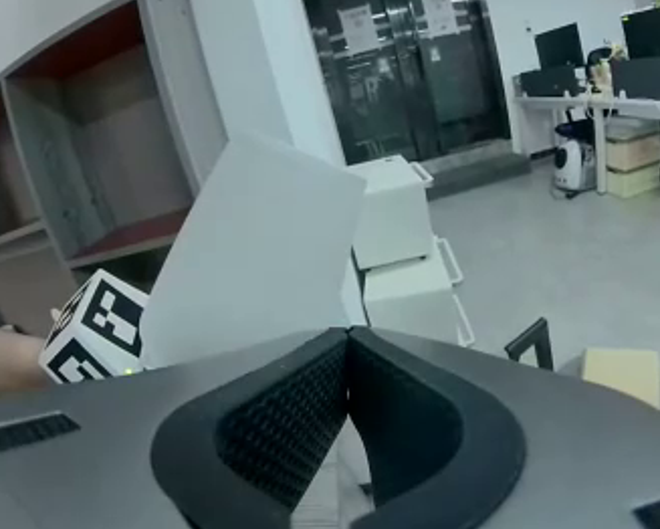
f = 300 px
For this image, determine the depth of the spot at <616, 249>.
~1.4m.
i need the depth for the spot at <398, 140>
~2.9m.
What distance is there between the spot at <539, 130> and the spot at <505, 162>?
~0.6m.
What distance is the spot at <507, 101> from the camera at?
~2.6m.
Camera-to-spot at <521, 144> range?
~2.7m.
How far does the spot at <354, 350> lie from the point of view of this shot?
~0.1m.
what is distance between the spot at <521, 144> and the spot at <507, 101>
~0.5m.
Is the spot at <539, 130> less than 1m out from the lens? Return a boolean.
False
